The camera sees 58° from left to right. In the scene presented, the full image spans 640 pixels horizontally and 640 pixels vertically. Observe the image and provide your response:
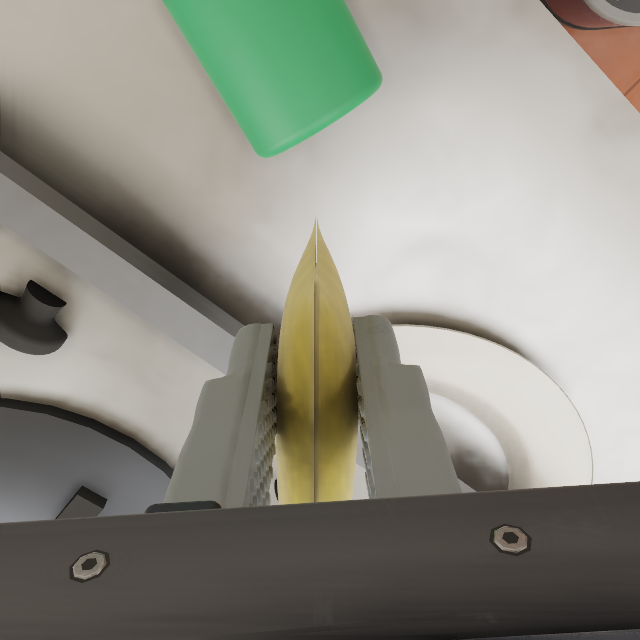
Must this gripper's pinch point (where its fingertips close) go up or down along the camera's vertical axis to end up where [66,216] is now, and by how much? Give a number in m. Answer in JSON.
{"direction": "up", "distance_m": 0.055}

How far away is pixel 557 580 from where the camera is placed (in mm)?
62

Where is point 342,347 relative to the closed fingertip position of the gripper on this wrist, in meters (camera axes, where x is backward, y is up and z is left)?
(0.037, 0.003, -0.006)

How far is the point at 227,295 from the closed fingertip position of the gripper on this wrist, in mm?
167

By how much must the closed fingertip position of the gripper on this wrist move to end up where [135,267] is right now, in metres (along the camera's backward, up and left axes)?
(-0.099, 0.033, 0.084)

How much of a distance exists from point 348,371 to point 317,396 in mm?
16

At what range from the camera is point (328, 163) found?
29.2 centimetres

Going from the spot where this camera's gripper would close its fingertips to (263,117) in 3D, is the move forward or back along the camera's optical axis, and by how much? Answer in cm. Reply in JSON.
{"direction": "forward", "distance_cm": 6.3}

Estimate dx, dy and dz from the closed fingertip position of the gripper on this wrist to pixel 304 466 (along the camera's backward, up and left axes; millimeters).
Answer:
(33, -25, 2)

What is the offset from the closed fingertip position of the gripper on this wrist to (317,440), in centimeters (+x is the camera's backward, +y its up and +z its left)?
(4.0, -1.7, -0.1)

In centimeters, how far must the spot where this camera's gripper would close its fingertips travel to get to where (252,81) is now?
11.7

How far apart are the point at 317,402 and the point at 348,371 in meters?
0.016

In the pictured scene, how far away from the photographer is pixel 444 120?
0.930 feet

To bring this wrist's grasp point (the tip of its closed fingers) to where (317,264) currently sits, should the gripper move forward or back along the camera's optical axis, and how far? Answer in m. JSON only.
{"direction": "back", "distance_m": 0.033}

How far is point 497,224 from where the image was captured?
307 millimetres

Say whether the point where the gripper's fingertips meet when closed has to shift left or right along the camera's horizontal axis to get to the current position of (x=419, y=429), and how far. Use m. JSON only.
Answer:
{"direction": "right", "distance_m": 0.020}

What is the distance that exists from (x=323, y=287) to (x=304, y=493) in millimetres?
50

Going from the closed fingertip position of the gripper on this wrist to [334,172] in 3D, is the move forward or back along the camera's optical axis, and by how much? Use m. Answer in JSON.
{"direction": "forward", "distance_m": 0.130}

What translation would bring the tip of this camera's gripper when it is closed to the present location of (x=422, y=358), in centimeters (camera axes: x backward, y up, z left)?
(-16.5, -1.3, -6.0)

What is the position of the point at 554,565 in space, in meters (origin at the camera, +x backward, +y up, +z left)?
(-0.064, -0.027, -0.026)
